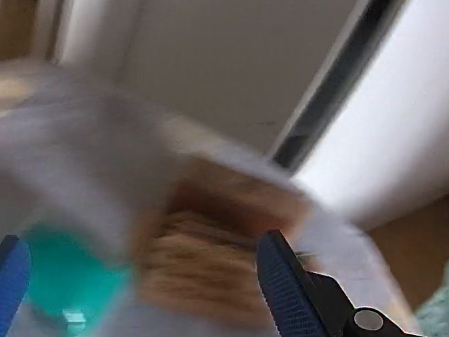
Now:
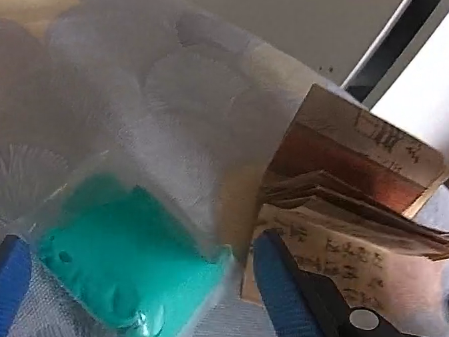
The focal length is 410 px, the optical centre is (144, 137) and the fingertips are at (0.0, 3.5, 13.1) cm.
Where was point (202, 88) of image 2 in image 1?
[124, 155]
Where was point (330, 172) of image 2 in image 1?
[203, 216]
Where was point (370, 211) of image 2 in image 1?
[240, 243]
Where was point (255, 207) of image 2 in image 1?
[148, 241]
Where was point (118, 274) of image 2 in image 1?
[66, 295]
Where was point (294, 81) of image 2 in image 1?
[192, 146]
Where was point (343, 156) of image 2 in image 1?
[213, 202]
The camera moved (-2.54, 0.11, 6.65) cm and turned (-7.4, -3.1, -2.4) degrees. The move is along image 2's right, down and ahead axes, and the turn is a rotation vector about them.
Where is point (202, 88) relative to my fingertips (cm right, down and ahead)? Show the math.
Same point in image 1: (124, 155)
Lens distortion: small
With the camera's turn undone = (124, 155) rotated by (7.4, 3.1, 2.4) degrees = (147, 102)
Disparity in x = 147 - 202 = -55 px
Pixels from centre = 147 - 144 = 3 px
Depth = (focal length × move right - pixels from centre × move ahead) / disparity = (410 × (-2.54) - 3 × 6.65) / (-55) = (-1041.4 - 19.95) / (-55) = -1061.35 / (-55) = 19.3 cm
Right of the camera = (x - centre x) × depth / focal length = (202 - 144) × 19.3 / 410 = 2.7 cm
Down from the camera = (y - centre y) × depth / focal length = (88 - 137) × 19.3 / 410 = -2.3 cm
From the fingertips = (right, down, depth) - fingertips = (2.7, -2.3, 19.3) - (0.0, 3.5, 13.1) = (2.7, -5.8, 6.2) cm
Between the fingers? no
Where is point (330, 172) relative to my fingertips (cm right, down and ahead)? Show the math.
Same point in image 1: (203, 216)
Lens distortion: too large to triangulate
Depth by eye ≈ 14.9 cm
Right of the camera ≈ 7.3 cm
Down from the camera ≈ 1.4 cm
From the fingertips = (right, down, depth) - fingertips = (7.3, 1.4, 14.9) - (0.0, 3.5, 13.1) = (7.3, -2.1, 1.8) cm
Between the fingers? no
